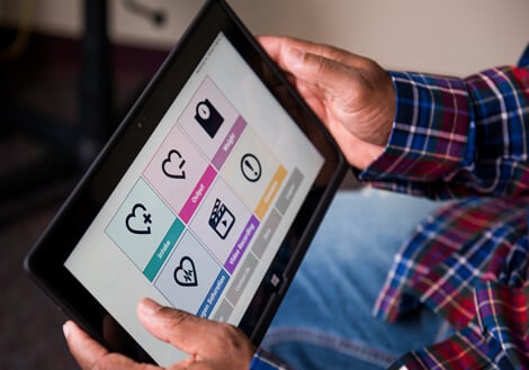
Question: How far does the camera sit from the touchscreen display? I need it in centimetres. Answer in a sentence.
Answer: The depth is 81.6 cm.

